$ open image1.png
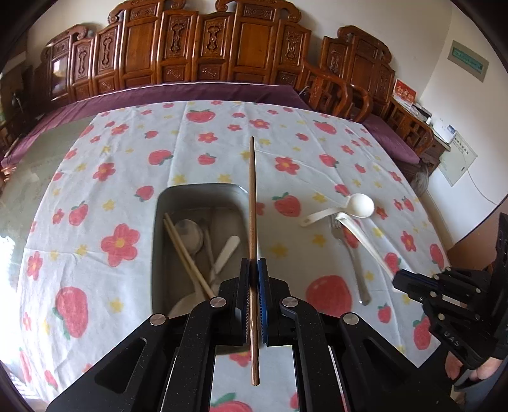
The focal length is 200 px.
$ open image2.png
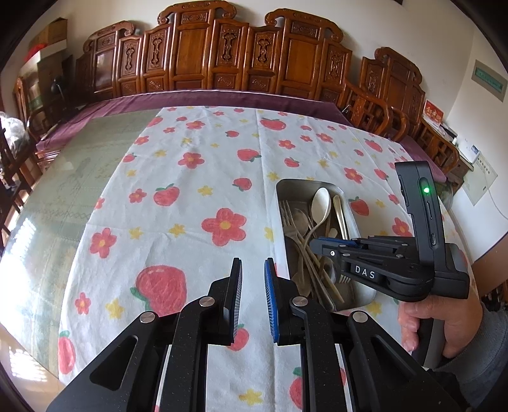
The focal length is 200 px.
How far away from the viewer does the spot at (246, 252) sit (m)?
0.281
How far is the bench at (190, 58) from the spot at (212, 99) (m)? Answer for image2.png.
0.412
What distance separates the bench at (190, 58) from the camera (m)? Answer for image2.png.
0.891
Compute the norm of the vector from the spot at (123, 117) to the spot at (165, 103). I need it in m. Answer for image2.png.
0.409
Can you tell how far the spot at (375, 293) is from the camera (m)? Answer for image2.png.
0.256
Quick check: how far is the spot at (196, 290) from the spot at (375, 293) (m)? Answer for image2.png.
0.280
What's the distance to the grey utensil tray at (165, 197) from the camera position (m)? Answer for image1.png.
0.244
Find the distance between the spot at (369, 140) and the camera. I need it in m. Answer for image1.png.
0.590
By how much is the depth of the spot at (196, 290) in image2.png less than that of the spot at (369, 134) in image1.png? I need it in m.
0.388
